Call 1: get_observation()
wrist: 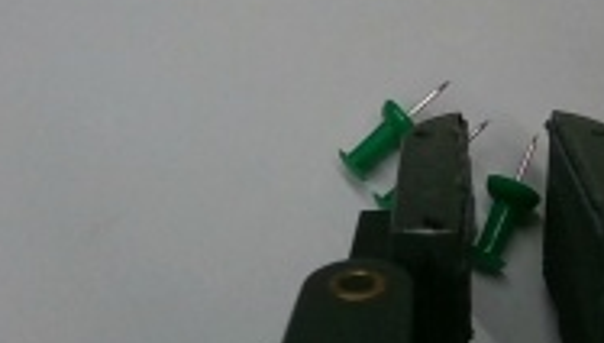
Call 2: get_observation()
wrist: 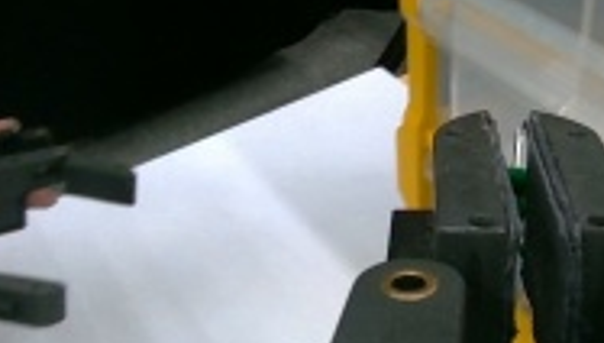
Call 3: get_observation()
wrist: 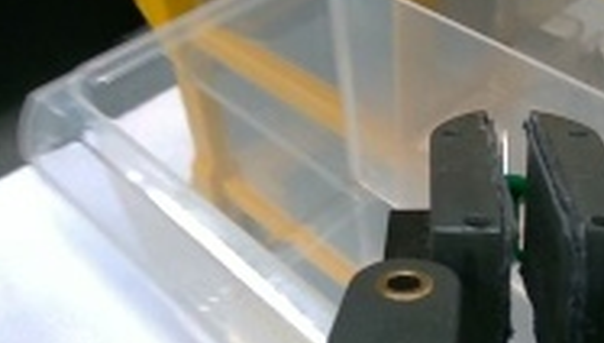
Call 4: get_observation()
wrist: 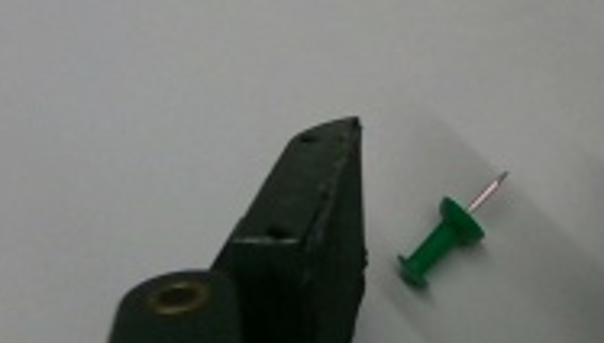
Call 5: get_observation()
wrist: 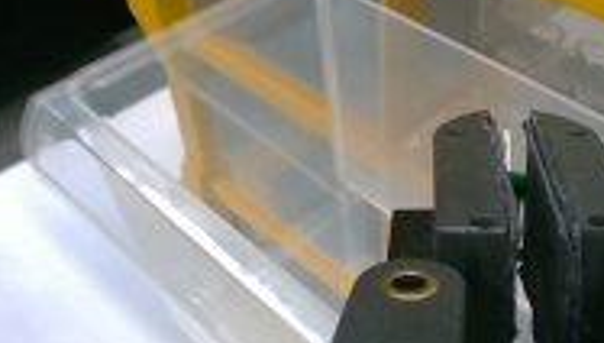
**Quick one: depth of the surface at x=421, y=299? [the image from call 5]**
About 69 millimeters.

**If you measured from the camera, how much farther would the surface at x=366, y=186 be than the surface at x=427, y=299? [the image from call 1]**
Roughly 47 millimeters farther from the camera.

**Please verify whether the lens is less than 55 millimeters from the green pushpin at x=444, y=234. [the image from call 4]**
no

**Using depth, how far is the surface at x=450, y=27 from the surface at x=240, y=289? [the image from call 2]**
Estimated: 346 millimeters.

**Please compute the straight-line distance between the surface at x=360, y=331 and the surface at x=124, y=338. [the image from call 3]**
The distance is about 417 millimeters.

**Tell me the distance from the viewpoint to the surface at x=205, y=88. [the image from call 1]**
138 millimeters or so.

